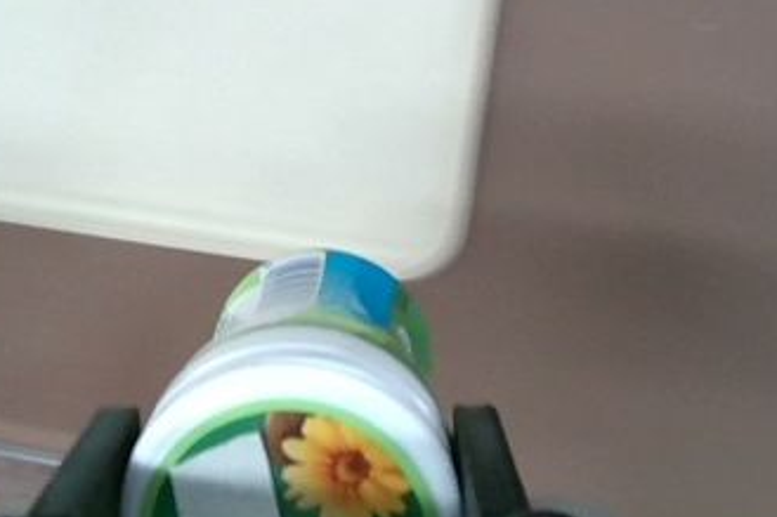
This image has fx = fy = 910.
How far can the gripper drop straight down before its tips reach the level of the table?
approximately 320 mm
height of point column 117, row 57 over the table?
approximately 0 mm
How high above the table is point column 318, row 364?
approximately 332 mm
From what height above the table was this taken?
approximately 455 mm
